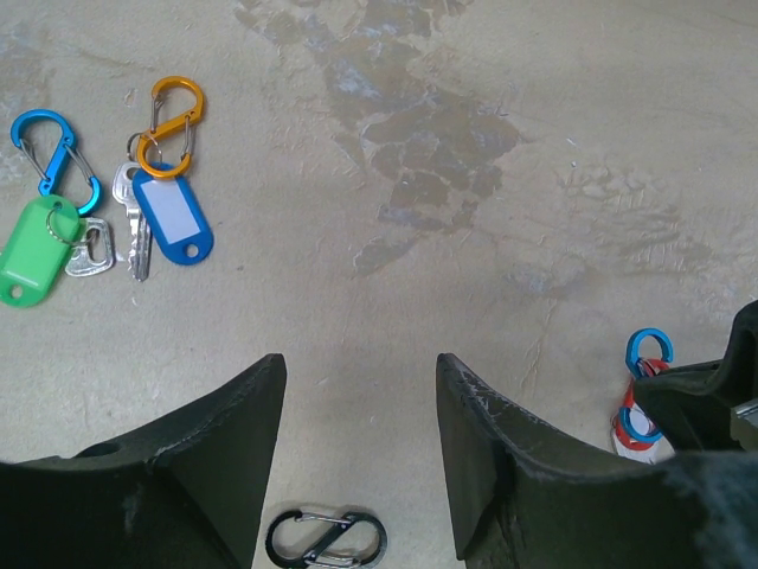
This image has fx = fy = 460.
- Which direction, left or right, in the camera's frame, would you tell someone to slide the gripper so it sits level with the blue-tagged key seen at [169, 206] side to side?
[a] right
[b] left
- b
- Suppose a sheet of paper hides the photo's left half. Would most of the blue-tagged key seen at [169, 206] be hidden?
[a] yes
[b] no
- a
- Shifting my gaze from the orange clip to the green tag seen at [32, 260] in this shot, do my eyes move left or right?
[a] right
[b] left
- b
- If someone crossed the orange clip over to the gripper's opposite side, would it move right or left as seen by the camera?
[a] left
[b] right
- b
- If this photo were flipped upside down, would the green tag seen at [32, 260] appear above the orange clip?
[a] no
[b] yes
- b
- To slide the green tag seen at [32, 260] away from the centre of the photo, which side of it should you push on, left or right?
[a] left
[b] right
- b
